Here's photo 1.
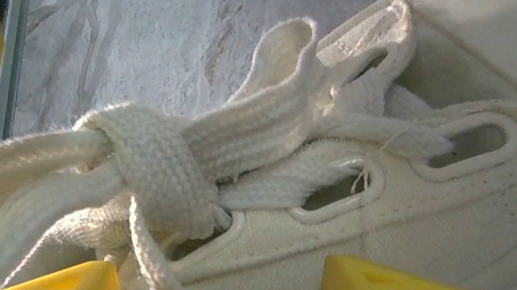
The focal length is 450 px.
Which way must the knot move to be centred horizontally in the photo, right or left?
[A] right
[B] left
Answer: [A]
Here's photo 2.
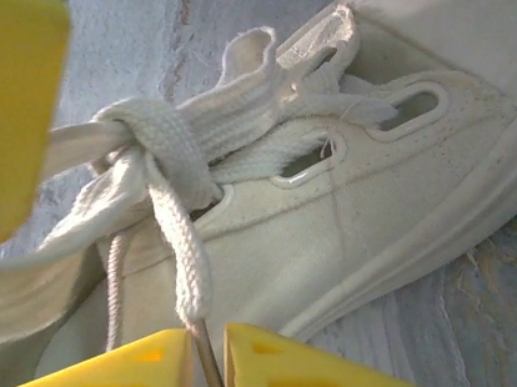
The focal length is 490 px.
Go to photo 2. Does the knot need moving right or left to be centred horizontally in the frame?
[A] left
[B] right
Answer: [B]
